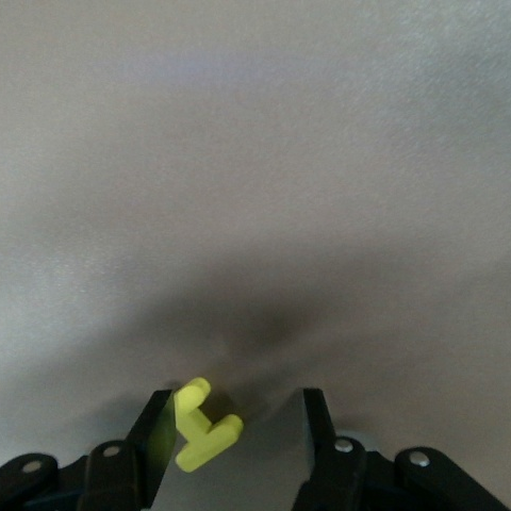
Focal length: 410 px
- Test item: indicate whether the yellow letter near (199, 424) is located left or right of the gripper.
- Left
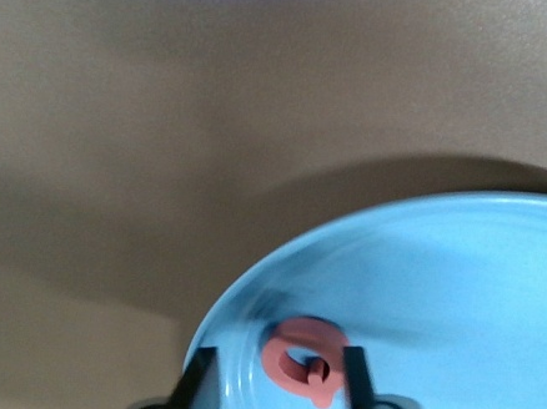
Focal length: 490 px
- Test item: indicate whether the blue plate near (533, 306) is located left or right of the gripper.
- Right
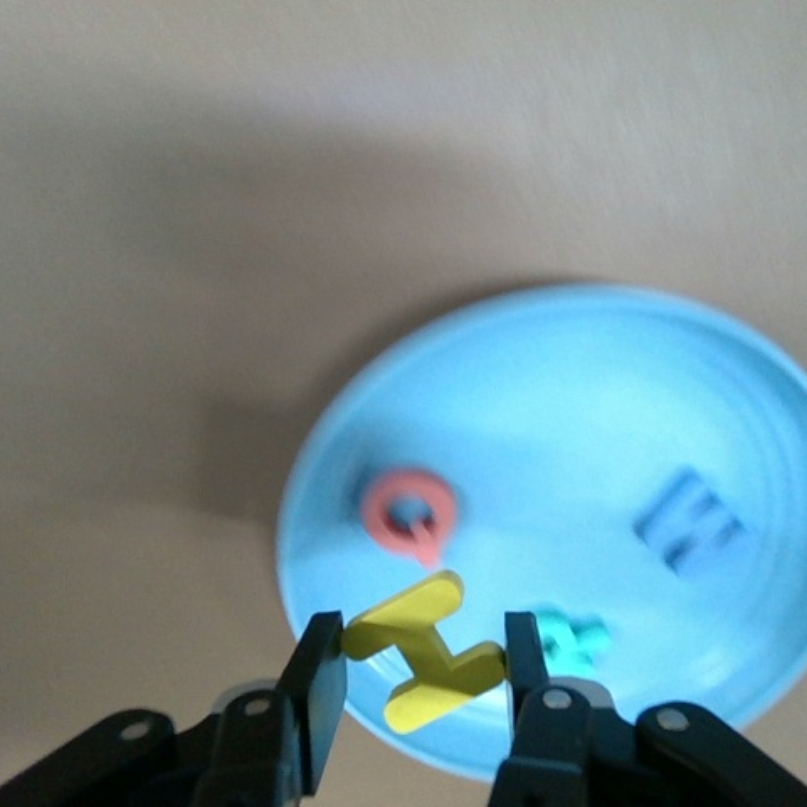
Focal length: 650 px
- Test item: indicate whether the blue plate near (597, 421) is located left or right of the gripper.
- Right
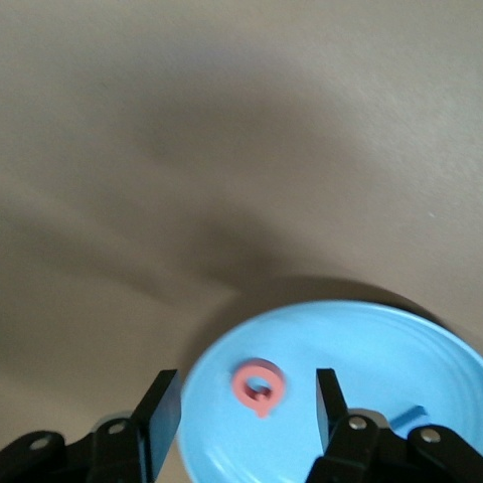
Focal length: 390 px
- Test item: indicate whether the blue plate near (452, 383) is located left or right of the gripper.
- Right
